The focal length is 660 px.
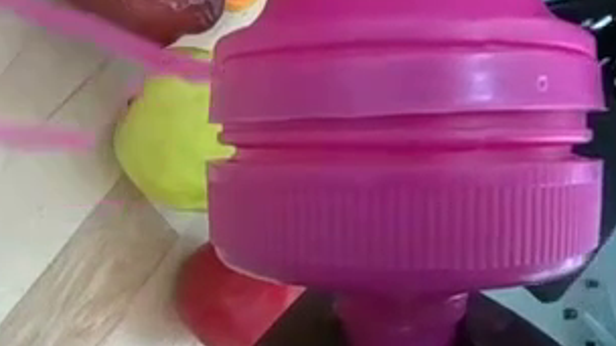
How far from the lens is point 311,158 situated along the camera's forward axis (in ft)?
0.227

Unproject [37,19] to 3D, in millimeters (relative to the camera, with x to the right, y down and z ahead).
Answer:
(-117, -66, 287)

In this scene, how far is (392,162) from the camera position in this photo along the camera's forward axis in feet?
0.215

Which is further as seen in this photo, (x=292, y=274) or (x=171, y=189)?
(x=171, y=189)

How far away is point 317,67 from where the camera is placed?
0.067m

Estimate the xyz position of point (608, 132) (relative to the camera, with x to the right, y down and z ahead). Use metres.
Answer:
(0.085, -0.011, 0.182)

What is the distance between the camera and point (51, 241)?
28.6 centimetres

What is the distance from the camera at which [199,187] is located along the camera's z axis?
0.939 ft

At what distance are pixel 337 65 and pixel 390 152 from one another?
10 mm

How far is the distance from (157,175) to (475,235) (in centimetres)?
23.3

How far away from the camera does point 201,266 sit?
1.033ft

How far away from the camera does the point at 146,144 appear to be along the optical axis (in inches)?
10.99

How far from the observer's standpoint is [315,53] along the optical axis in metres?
0.068

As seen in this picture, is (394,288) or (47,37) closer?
(394,288)

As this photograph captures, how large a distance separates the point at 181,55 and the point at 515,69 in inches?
9.58

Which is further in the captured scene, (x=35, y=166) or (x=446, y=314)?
(x=35, y=166)

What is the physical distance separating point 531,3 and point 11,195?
25.0 cm

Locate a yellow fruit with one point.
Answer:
[161, 148]
